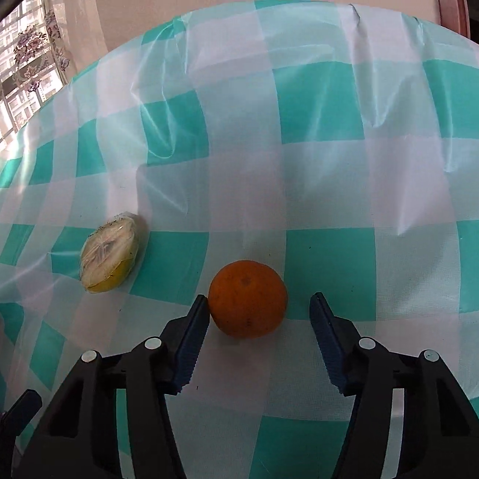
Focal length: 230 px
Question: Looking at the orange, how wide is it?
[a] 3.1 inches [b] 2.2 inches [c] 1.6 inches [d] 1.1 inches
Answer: c

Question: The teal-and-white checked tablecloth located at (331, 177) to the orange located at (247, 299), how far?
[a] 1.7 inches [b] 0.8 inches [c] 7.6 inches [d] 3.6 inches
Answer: d

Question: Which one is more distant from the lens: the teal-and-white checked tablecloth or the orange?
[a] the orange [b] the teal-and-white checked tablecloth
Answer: b

